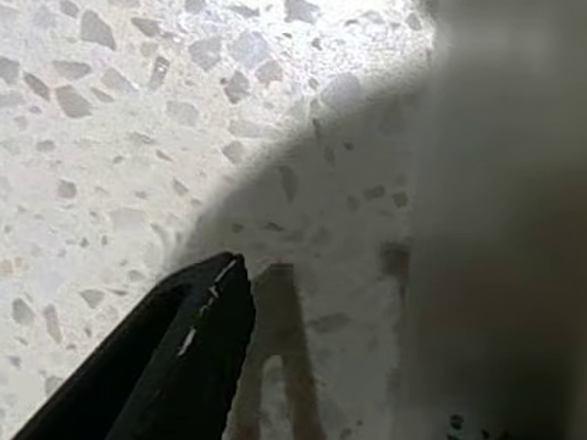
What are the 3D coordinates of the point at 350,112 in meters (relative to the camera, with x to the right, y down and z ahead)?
(0.009, -0.016, 0.141)

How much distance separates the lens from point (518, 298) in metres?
0.136

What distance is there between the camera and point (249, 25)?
0.140 metres

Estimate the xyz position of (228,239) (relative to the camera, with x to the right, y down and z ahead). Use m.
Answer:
(-0.009, 0.003, 0.150)

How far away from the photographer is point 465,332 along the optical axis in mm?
139

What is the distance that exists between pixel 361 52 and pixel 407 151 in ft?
0.051

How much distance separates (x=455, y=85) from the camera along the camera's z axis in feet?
0.443

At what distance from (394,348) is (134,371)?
5.5cm

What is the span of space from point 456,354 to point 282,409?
0.033 meters

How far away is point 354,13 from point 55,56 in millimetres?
43

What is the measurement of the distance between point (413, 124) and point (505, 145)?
1.4 centimetres

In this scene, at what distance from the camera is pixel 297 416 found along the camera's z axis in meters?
0.156

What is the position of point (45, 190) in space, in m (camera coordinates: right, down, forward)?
(-0.035, -0.004, 0.152)

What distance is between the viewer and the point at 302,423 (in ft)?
0.513

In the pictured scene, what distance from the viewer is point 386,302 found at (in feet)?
0.486

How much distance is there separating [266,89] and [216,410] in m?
0.050

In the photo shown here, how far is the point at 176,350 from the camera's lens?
106 mm

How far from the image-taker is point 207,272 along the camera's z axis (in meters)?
0.123
